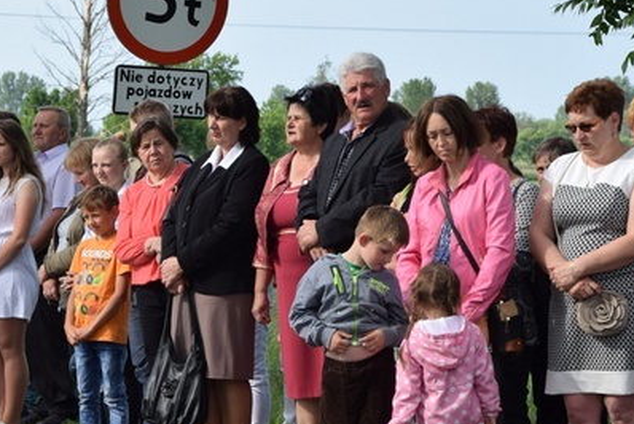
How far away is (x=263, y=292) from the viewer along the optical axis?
371 inches

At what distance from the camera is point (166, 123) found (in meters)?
10.3

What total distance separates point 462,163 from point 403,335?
899mm

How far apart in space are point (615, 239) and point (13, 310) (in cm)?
497

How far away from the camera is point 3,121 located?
12.0 meters

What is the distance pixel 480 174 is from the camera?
8239 mm

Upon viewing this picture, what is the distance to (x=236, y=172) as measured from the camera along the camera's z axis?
372 inches

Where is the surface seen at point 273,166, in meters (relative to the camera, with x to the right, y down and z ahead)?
(-0.25, -0.26, 9.82)

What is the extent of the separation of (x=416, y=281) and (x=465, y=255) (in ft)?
1.48

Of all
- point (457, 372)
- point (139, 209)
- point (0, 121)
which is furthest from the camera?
point (0, 121)

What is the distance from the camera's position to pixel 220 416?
31.0 ft

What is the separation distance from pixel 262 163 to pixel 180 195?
0.51m

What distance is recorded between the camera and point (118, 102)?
413 inches

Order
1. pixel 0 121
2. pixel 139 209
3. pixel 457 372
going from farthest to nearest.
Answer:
pixel 0 121 > pixel 139 209 > pixel 457 372

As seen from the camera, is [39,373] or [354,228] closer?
[354,228]

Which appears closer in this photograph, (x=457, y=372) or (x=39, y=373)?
(x=457, y=372)

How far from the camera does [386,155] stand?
8.93m

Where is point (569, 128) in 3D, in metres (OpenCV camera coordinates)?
(1.18, -0.39, 8.03)

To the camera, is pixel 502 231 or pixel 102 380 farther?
pixel 102 380

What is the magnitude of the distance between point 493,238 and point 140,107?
331 cm

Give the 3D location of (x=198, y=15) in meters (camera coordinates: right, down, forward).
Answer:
(-0.75, -1.25, 10.81)

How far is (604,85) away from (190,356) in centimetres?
271

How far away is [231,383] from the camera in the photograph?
9390 millimetres
